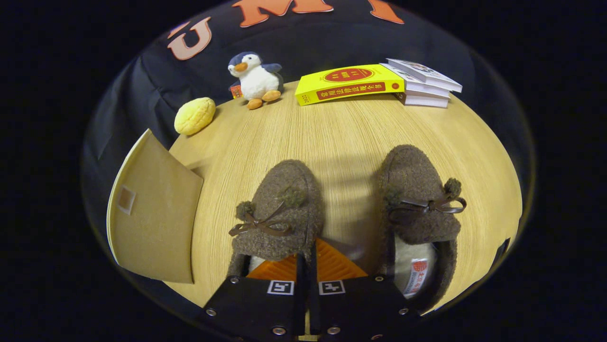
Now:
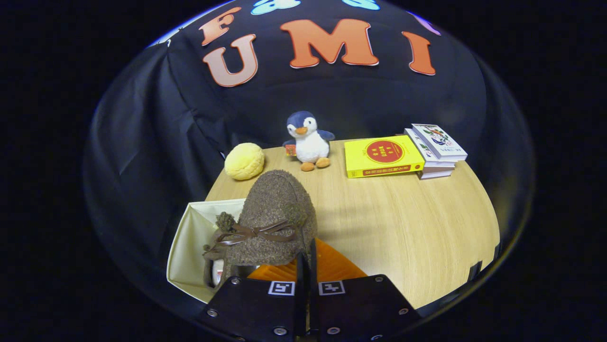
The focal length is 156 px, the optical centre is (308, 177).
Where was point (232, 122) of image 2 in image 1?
[196, 89]
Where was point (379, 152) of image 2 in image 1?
[341, 75]
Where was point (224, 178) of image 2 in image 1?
[180, 139]
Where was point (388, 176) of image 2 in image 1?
[356, 100]
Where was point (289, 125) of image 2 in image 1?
[229, 66]
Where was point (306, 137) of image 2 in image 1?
[247, 72]
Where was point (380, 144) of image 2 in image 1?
[343, 70]
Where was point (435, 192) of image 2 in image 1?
[431, 120]
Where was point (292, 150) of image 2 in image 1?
[238, 91]
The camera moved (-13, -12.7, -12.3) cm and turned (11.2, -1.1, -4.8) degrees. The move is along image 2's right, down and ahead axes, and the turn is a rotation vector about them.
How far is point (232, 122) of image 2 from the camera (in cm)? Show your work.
Match in image 1: (196, 89)
Lens distortion: too large to triangulate
Estimated depth: about 79.3 cm
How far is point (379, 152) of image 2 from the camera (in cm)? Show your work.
Match in image 1: (341, 75)
Lens distortion: too large to triangulate
Estimated depth: about 48.9 cm
